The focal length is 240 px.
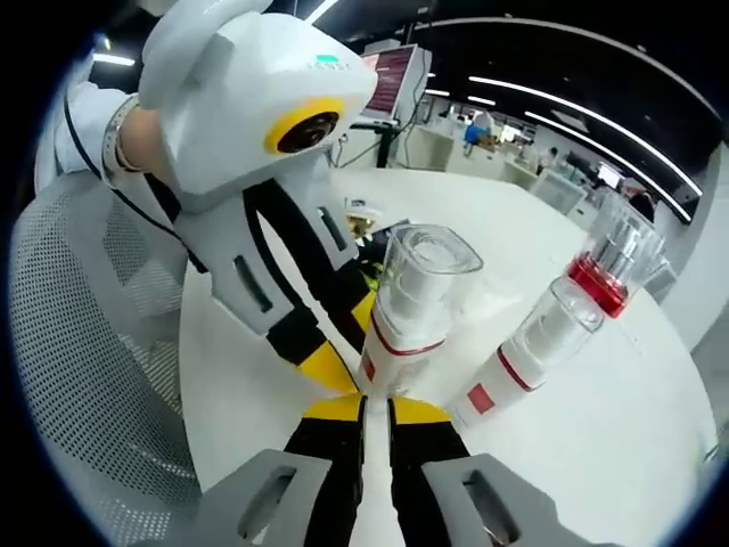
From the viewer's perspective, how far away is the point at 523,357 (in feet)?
0.283

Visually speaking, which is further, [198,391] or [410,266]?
[198,391]

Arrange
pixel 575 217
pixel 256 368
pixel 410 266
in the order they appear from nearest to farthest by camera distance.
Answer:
pixel 410 266
pixel 256 368
pixel 575 217

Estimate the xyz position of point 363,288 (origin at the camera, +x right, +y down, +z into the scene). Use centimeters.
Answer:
(-0.8, 0.2, 13.8)

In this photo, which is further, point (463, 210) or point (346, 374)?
point (463, 210)

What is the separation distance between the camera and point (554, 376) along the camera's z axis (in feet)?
0.608

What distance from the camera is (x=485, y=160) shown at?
2.219 metres

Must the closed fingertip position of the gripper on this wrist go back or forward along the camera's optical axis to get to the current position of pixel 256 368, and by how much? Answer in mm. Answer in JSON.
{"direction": "forward", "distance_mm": 27}

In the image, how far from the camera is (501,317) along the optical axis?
239 mm

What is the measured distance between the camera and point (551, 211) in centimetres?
73.9

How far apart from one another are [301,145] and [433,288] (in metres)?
0.064

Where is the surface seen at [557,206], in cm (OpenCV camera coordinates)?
(135.8, -59.2, 138.8)

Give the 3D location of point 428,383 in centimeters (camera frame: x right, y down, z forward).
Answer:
(3.9, 7.4, 17.0)

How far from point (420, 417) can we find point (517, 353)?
0.049 meters

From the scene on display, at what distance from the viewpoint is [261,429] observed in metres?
0.123

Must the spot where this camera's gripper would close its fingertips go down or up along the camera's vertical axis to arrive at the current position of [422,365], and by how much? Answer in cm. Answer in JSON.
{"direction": "up", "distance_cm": 2.0}

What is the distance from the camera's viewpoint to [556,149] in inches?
134.15

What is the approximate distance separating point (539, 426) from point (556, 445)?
2.8 centimetres

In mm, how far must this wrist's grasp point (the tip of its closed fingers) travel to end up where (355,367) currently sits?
52

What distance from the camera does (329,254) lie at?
12.6 cm

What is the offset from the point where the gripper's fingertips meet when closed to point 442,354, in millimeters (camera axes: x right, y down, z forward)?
(43, 3, 64)

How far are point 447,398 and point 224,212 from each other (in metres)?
0.181

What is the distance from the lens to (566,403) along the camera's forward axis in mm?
160

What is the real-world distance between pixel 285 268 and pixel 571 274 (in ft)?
0.803

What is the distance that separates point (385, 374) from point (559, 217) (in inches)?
38.20

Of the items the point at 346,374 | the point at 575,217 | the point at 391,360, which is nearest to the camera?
the point at 391,360
